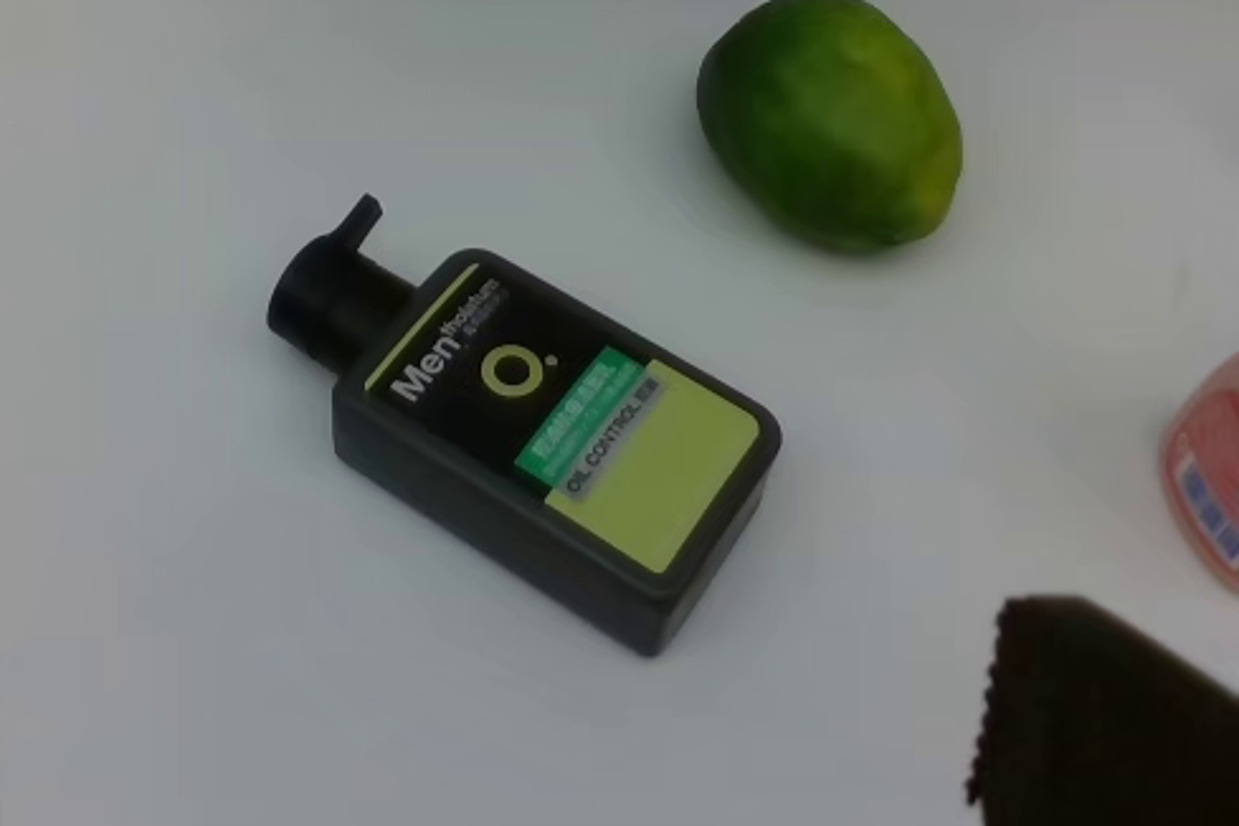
If the image is cropped to the columns between its left edge and the green oval fruit at (824, 107)'s center, is the pink bottle at (1202, 437)'s center inside the crop?
=> No.
In image pixels, stepping by dx = x of the green oval fruit at (824, 107) minus x of the pink bottle at (1202, 437) moves you which way, left or right?
=> Left.
